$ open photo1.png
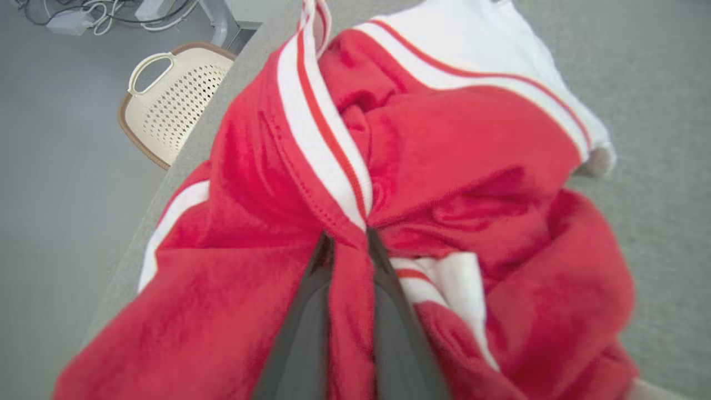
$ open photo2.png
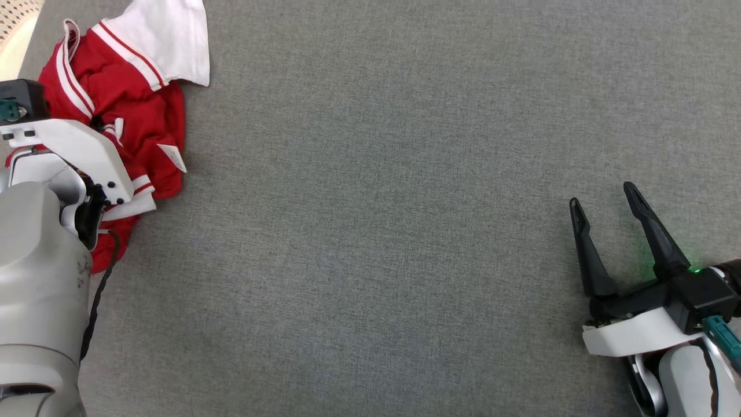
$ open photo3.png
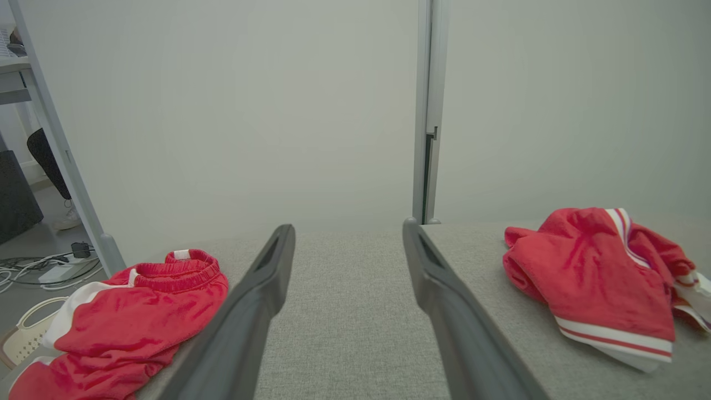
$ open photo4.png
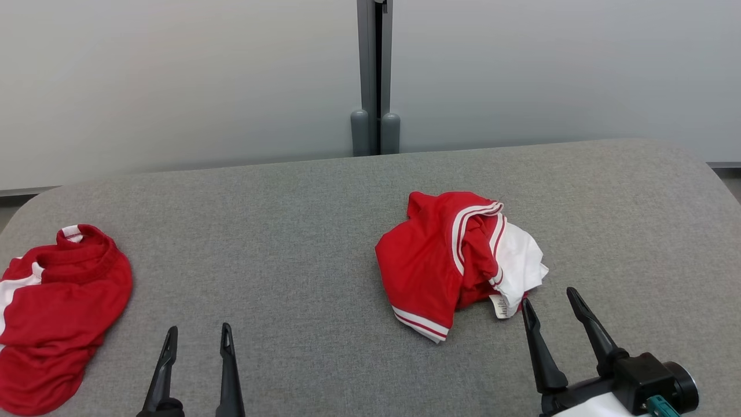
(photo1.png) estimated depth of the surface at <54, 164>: 31.3 inches
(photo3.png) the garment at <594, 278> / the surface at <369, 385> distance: 8.3 inches
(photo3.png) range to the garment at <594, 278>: 8.9 inches
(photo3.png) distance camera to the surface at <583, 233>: 10.7 inches
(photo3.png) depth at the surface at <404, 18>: 23.9 inches
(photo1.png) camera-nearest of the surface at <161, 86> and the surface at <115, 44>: The surface at <161, 86>
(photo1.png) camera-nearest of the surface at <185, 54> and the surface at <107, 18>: The surface at <185, 54>
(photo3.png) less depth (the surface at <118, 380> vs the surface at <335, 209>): The surface at <118, 380>
